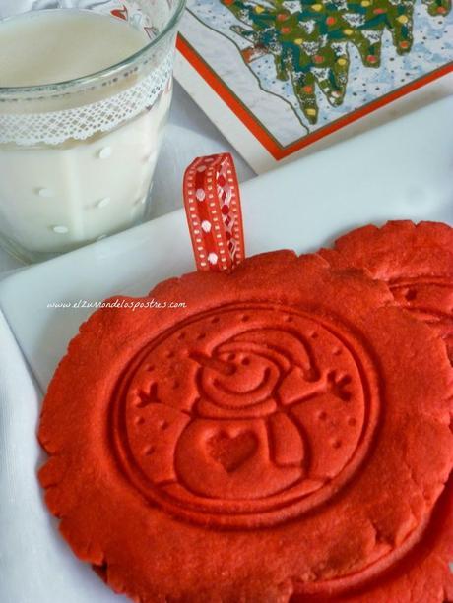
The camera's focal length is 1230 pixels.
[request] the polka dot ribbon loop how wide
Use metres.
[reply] 0.015 m
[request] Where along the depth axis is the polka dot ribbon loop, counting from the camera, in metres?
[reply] 0.342 m
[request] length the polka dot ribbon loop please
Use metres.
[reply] 0.032 m
